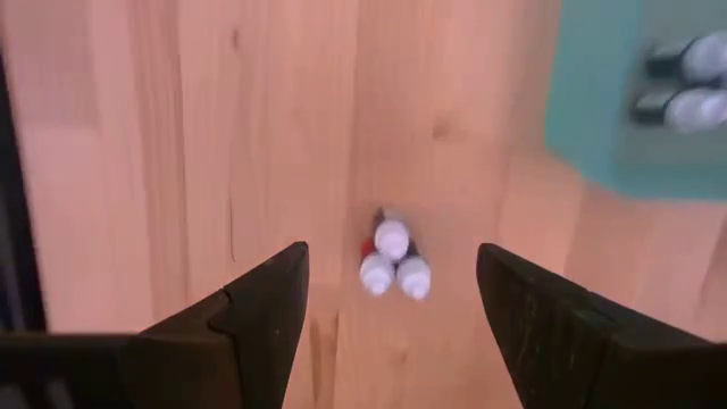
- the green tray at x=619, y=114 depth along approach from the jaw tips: 11.6 cm
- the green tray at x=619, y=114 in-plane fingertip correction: Right 13.4 cm and up 3.2 cm
